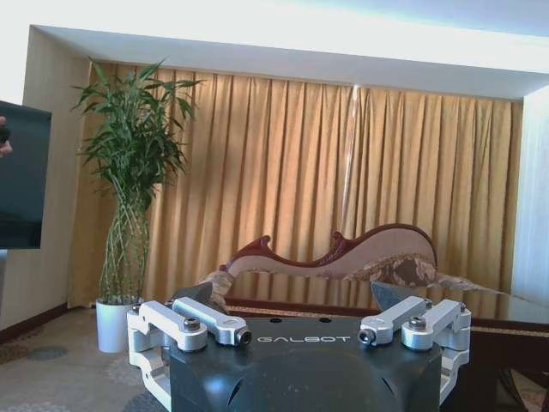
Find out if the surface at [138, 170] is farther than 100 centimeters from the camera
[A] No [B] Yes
[B] Yes
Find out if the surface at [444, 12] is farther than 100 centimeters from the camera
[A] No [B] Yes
[B] Yes
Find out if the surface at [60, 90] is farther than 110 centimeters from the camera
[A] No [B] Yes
[B] Yes
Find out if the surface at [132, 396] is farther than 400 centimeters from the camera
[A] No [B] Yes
[A] No
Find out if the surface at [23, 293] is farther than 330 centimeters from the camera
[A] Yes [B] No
[B] No
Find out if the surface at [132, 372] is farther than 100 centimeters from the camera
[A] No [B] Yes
[B] Yes
